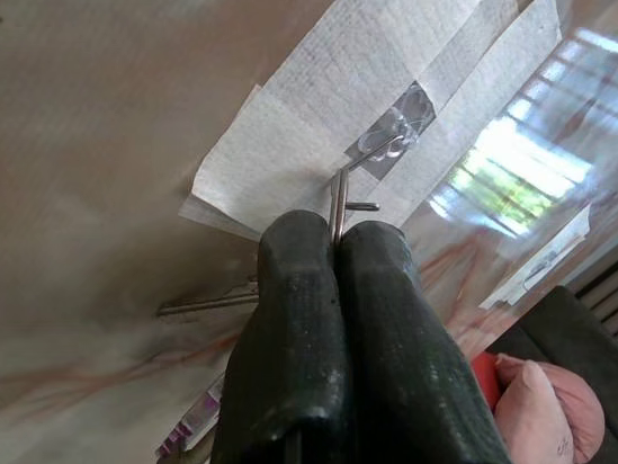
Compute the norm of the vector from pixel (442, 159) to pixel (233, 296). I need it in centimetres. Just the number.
8

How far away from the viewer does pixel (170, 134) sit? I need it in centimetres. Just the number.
9

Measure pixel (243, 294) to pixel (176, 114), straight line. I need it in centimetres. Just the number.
6

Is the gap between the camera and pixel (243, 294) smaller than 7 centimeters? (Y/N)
N

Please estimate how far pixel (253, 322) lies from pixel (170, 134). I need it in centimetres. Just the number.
4

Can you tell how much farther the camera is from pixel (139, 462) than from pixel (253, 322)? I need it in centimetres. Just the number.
11

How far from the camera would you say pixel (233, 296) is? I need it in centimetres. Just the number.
13

